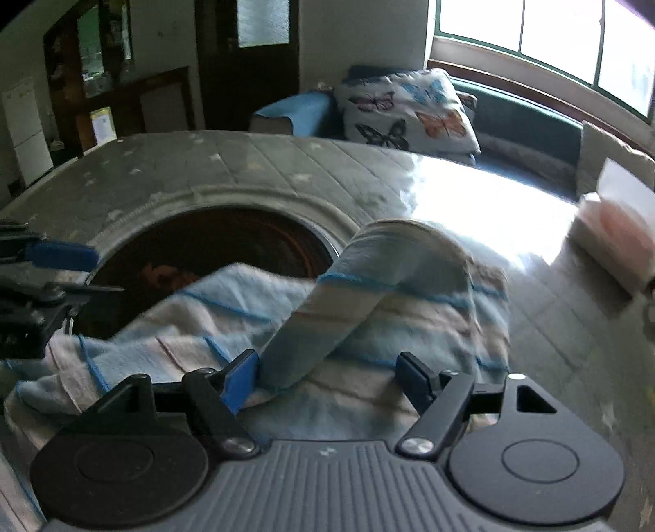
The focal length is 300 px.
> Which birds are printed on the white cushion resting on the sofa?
They are butterflies, not birds.
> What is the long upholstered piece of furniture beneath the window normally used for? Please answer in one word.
Sitting
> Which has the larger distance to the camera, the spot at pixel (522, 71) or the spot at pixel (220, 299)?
The spot at pixel (522, 71)
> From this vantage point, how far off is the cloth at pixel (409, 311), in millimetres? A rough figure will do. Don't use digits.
One hundred ninety-three millimetres
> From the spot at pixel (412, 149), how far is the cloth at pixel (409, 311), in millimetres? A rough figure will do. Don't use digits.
One thousand two hundred twenty-seven millimetres
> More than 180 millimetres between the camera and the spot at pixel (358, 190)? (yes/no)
Yes
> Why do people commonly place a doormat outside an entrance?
It allows visitors to wipe dirt and moisture from their shoes before entering.
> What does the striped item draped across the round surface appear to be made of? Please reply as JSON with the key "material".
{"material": "fabric"}
